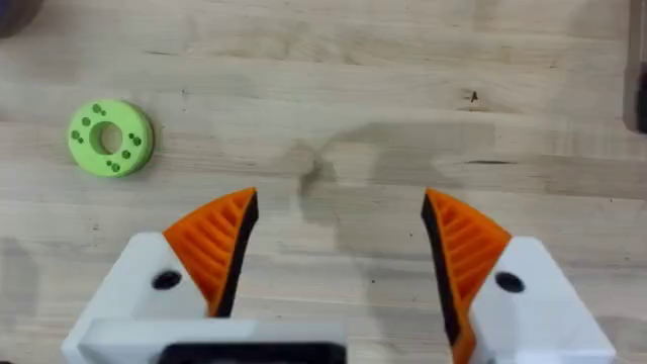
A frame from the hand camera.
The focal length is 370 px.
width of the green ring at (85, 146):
9 cm
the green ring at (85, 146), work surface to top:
2 cm
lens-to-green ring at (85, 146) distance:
42 cm
